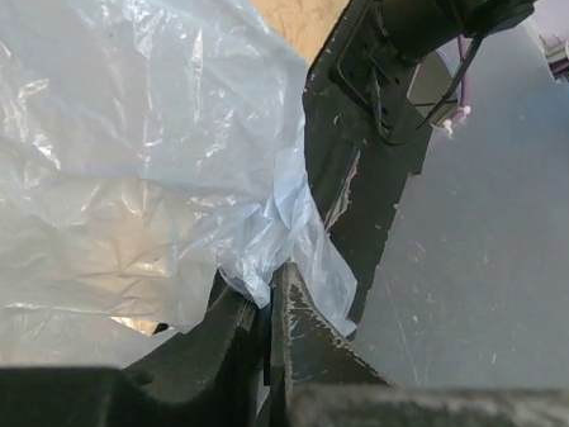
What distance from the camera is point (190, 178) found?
17.6cm

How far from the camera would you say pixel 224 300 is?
113 mm

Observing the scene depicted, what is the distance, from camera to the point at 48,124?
185 millimetres

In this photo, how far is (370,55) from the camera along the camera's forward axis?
42.5 centimetres

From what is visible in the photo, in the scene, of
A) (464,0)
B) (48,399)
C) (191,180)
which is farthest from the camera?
(464,0)

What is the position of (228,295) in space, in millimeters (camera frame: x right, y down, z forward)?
(-12, 17, 117)

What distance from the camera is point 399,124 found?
17.19 inches

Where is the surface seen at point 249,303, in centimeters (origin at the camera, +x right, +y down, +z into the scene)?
(-0.7, 1.8, 11.2)

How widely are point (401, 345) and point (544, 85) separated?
462mm

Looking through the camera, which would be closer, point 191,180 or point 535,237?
point 191,180

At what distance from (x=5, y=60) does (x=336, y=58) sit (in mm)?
267

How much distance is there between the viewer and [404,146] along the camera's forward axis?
437 mm

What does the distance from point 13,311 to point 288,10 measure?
0.294 m

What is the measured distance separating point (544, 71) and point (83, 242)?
2.207 feet

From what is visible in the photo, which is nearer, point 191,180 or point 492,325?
point 191,180

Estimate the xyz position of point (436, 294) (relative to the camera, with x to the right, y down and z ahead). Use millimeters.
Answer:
(116, 61, 414)

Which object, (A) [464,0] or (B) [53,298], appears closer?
(B) [53,298]

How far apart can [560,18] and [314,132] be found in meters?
0.504

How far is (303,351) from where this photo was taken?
0.284ft

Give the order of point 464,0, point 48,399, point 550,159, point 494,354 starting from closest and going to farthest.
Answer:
point 48,399
point 464,0
point 494,354
point 550,159

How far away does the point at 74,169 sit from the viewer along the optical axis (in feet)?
0.598

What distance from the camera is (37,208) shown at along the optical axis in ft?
0.603

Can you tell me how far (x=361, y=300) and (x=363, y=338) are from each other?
2.4cm
